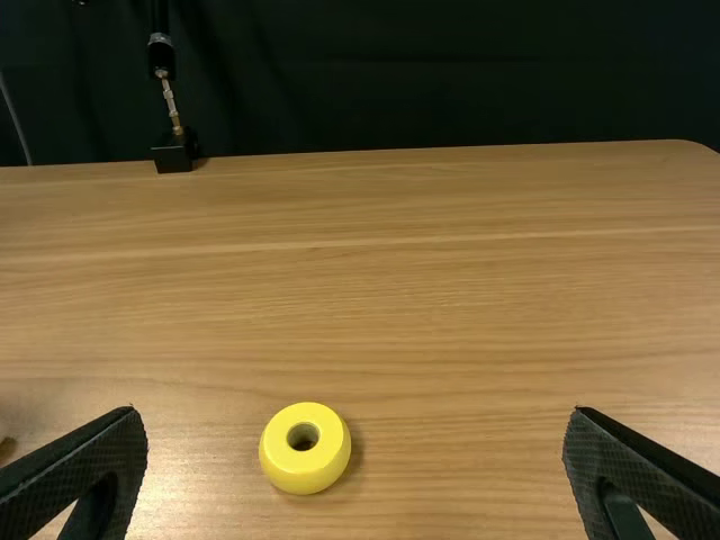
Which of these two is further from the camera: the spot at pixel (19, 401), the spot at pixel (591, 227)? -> spot at pixel (591, 227)
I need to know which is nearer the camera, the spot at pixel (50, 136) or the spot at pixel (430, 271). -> spot at pixel (430, 271)
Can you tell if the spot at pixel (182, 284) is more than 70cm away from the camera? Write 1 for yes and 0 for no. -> 0
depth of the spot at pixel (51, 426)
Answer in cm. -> 26.6
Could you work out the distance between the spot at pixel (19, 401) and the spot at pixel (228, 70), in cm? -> 54.6
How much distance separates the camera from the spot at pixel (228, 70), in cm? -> 66.1
